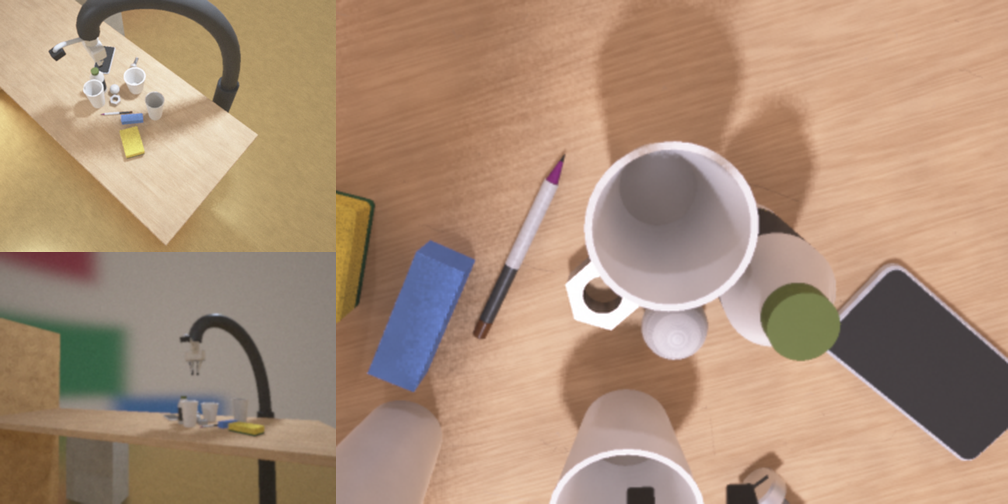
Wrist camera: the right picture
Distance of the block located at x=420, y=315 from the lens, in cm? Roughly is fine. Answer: 34 cm.
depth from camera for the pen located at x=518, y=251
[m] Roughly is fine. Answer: 0.35 m.
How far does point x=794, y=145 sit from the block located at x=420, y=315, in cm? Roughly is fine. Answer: 24 cm.
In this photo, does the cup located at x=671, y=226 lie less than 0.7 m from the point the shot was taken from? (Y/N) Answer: Y.
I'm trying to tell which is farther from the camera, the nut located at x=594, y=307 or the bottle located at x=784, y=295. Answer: The nut.
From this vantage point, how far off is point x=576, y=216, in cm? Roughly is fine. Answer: 36 cm.
